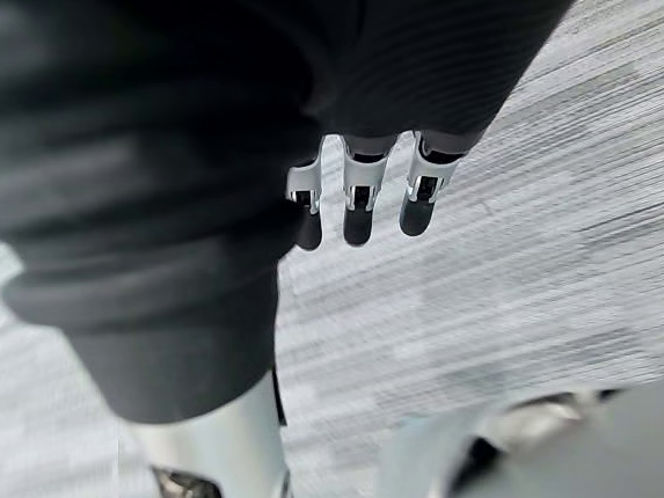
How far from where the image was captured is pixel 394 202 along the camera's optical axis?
2.182 feet

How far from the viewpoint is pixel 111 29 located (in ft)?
0.119

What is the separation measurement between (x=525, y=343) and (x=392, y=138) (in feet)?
1.675

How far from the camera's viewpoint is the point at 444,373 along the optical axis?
1.801 feet

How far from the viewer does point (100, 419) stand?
0.781 meters

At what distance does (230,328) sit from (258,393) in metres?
0.014

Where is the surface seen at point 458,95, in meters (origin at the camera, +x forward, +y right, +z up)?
(0.081, 0.028, 0.034)

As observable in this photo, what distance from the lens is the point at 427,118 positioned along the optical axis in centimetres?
8.7

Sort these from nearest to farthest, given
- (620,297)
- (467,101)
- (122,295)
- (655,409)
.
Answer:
(122,295) → (467,101) → (655,409) → (620,297)

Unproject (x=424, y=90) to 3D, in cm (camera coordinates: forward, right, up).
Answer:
(7.6, 2.0, 3.3)

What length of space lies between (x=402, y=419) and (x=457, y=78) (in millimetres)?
575

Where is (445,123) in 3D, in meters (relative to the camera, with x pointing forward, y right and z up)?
(0.092, 0.029, 0.032)

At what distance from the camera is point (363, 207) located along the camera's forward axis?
0.612ft

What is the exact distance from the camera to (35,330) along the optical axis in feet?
3.162

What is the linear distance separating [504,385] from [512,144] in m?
0.398

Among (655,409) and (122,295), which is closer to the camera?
(122,295)

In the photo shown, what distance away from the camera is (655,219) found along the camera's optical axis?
0.506 m

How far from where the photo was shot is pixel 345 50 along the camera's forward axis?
0.190 ft

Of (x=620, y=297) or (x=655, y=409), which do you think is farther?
(x=620, y=297)

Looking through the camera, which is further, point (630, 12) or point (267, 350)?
point (630, 12)

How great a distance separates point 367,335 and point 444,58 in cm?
57.6

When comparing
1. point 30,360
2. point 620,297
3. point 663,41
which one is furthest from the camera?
point 30,360

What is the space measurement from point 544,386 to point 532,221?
250mm
